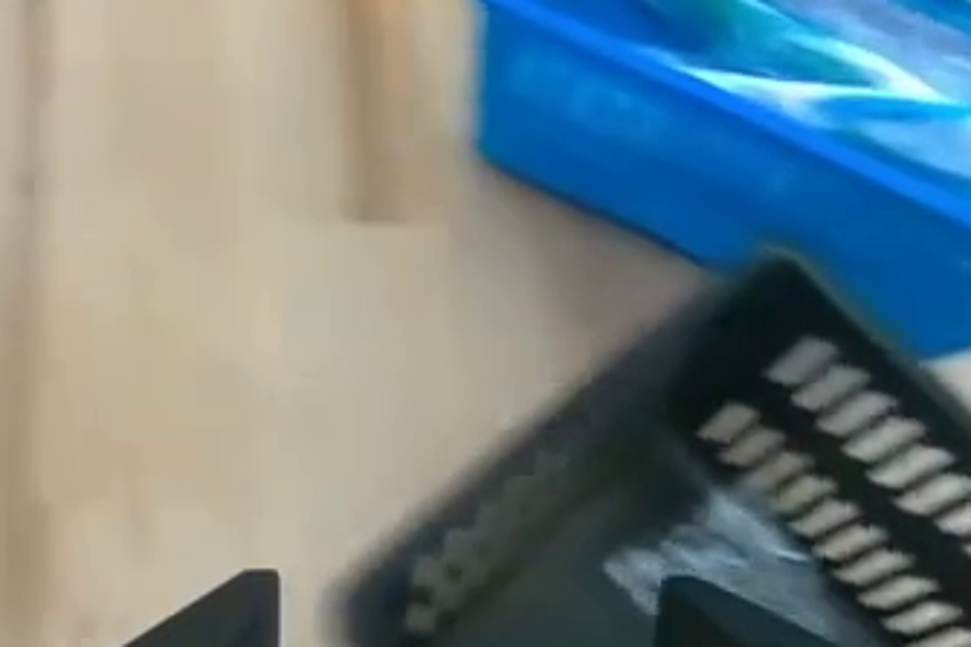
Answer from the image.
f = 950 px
Seen in this image, does the gripper lie right or left of the blue tray at column 673, row 155?
(A) right
(B) left
B
Which vertical direction in the frame moves the gripper away from the blue tray at column 673, row 155?
(A) up
(B) down
B
